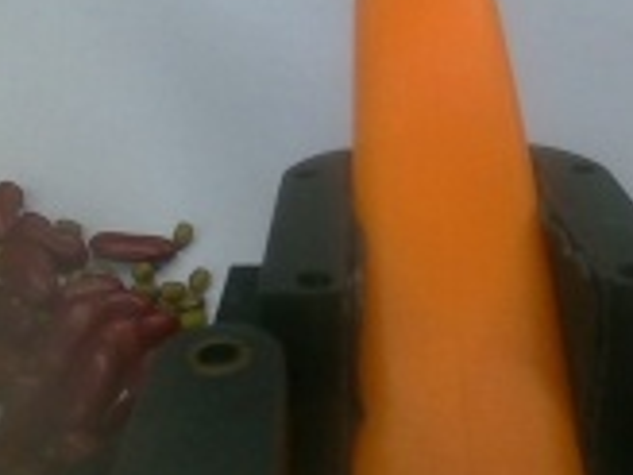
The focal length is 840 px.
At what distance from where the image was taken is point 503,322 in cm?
8.4

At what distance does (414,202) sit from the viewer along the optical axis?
0.310 feet

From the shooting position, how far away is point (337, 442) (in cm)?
8.0

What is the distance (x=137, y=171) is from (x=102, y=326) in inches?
1.67

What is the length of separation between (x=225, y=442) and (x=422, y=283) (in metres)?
0.033

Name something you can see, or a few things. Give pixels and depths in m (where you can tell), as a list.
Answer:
- beans [36,303]: 0.163 m
- handle [434,94]

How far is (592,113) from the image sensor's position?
7.96 inches

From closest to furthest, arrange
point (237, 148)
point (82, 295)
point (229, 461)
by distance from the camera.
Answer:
point (229, 461), point (82, 295), point (237, 148)

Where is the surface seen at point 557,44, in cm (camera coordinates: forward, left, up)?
(21.9, -6.5, 5.2)

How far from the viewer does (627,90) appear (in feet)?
0.682

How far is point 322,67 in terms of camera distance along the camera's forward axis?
21.0 centimetres

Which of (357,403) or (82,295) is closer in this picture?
(357,403)

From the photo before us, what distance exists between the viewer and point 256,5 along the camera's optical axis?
0.737 feet

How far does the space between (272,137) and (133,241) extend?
0.137 ft

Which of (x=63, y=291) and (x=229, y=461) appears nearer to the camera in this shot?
(x=229, y=461)

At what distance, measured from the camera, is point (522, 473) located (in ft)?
0.244

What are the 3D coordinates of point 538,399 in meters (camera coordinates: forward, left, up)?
(0.079, -0.021, -0.015)
